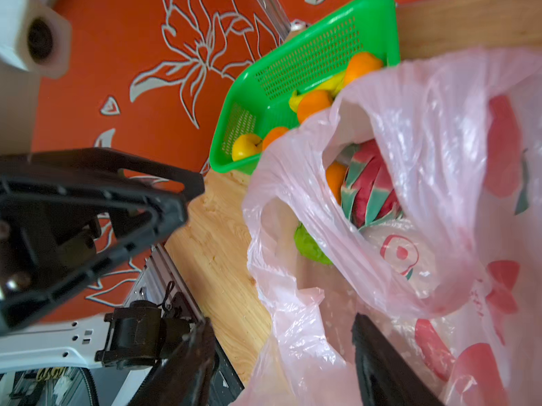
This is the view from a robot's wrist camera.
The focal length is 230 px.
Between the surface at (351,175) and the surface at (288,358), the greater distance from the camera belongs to the surface at (351,175).
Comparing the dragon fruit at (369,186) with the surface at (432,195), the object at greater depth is the dragon fruit at (369,186).
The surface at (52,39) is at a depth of 13.2 cm.
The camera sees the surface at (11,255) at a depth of 9.9 cm.
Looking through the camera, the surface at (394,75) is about 12.2 cm away.
